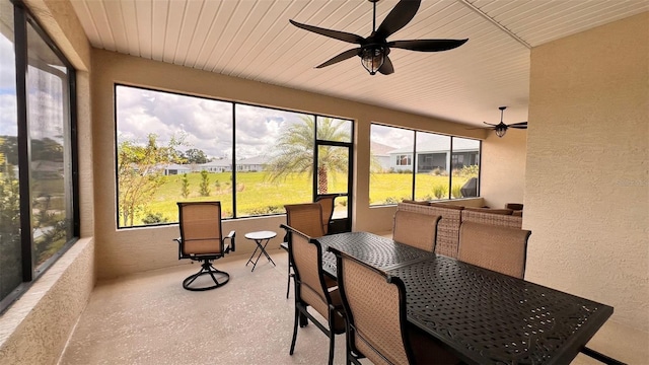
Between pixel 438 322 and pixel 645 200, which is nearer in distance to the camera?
pixel 438 322

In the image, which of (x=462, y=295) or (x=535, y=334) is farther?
(x=462, y=295)

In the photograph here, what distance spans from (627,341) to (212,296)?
390 cm

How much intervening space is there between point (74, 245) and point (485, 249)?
3.86 m

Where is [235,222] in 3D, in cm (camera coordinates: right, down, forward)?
(-143, 65, 421)

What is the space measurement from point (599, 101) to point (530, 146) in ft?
2.20

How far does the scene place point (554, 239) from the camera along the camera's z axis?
2.83 metres

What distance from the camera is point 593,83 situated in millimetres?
2566

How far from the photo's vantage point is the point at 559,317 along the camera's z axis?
124 centimetres

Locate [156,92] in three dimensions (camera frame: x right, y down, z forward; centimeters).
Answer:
(-237, -127, 368)

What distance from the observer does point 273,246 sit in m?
4.61

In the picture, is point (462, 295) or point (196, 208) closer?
point (462, 295)

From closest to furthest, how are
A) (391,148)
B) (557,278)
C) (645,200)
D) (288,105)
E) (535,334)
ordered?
1. (535,334)
2. (645,200)
3. (557,278)
4. (288,105)
5. (391,148)

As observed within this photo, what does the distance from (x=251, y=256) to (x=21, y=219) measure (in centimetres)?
278

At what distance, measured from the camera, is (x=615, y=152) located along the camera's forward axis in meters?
2.47

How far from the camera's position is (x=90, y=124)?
2.96 meters

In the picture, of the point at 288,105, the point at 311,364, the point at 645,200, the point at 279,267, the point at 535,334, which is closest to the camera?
the point at 535,334

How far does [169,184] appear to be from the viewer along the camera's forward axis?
383 cm

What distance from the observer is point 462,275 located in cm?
172

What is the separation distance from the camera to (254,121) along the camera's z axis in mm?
4492

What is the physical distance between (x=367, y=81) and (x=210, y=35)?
2.37 meters

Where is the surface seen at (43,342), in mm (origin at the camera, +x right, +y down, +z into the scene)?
(-1766, 1002, 1637)

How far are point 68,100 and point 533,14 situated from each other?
4.60m
